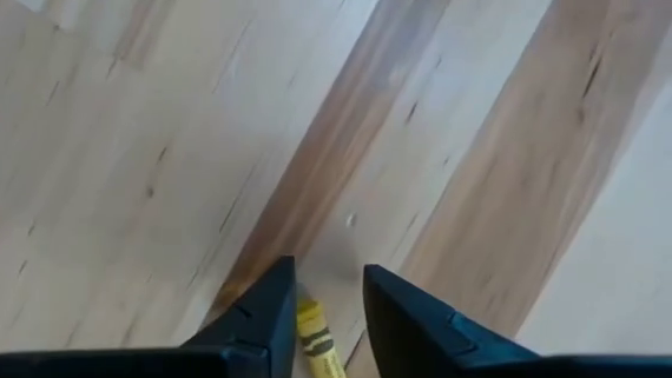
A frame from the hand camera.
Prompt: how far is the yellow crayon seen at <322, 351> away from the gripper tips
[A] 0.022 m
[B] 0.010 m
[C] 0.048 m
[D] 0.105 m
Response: [A] 0.022 m

